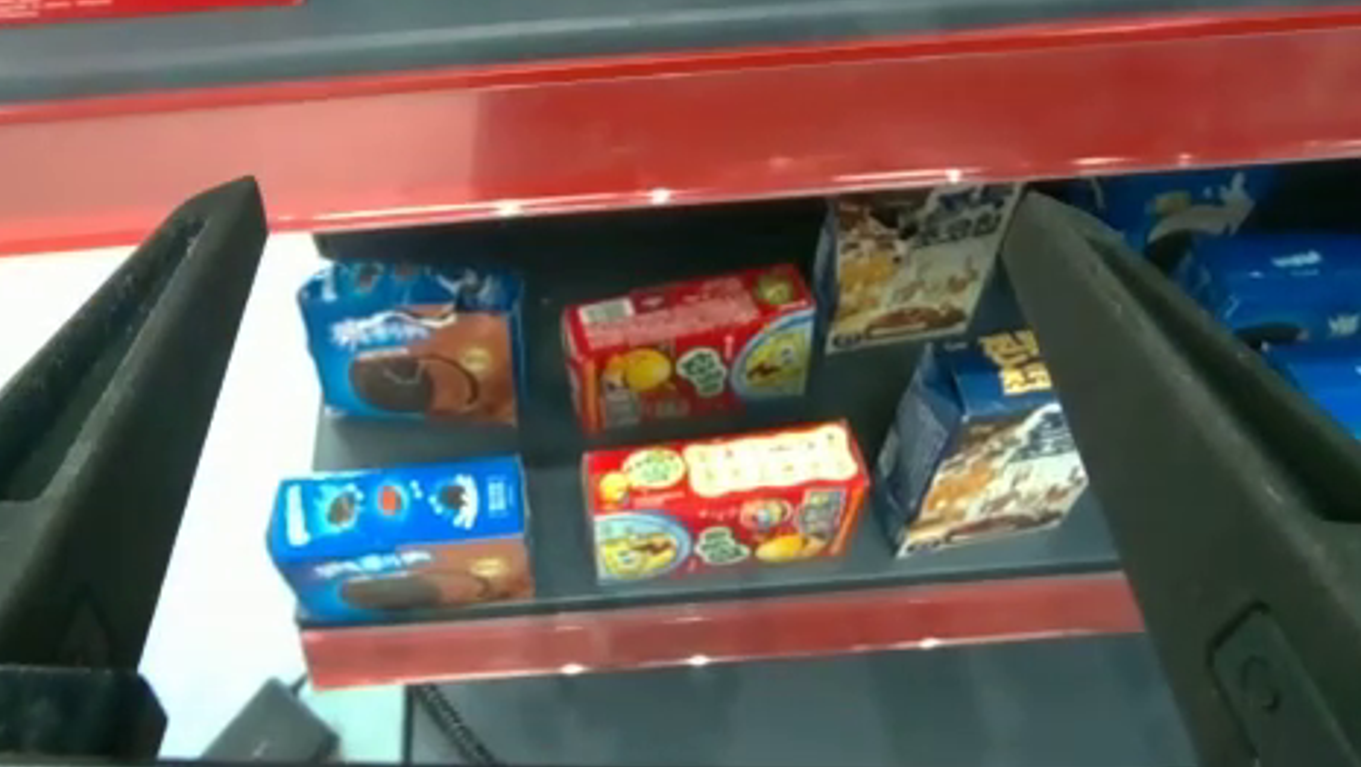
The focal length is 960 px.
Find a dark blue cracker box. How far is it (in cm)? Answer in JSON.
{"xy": [393, 540], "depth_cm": 47.2}
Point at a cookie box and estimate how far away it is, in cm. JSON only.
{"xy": [739, 499], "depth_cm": 48.4}
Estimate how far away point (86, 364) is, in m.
0.094
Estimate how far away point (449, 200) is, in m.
0.249
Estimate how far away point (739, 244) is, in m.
0.612
